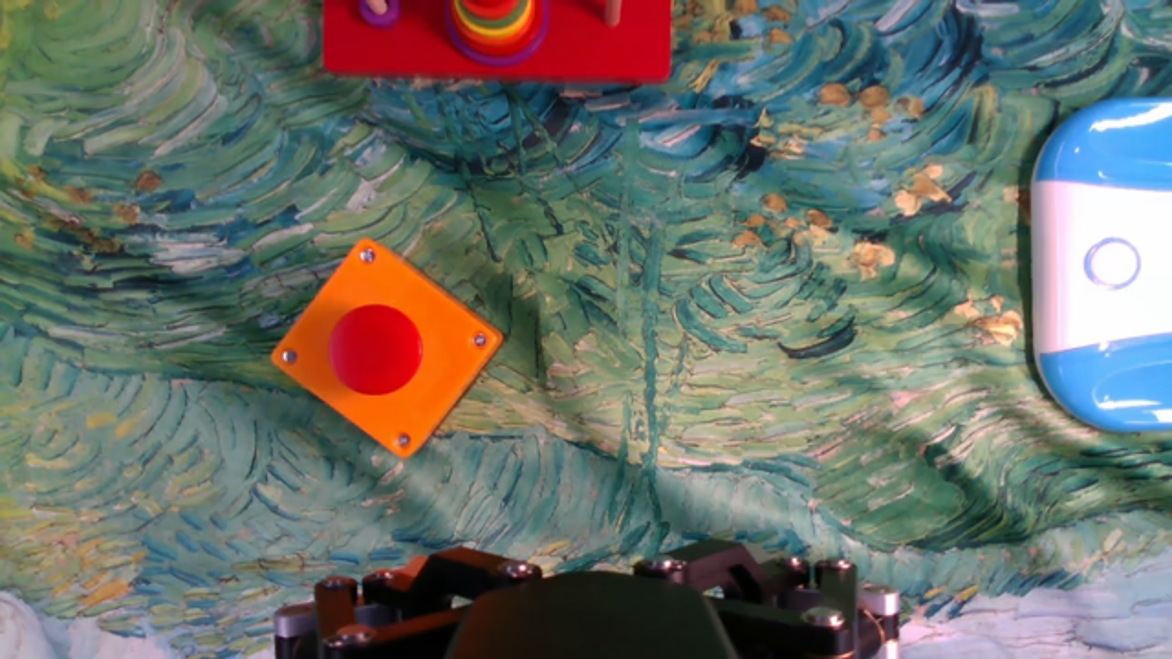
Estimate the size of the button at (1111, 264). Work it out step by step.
Physical span ~ 2.5 cm
Edge pixels: (1092, 277), (1135, 249)
Span in pixels = sqrt((1135 - 1092)**2 + (277 - 249)**2) = 51 px
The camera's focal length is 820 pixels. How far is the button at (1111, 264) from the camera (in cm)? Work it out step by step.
Depth = focal length * physical span / span in pixels = 820 * 2.5 / 51 = 40.2 cm
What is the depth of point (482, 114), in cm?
44.2
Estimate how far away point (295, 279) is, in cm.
44.1
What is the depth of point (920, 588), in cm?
44.8
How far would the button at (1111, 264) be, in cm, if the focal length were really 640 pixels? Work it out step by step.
Depth = focal length * physical span / span in pixels = 640 * 2.5 / 51 = 31.4 cm
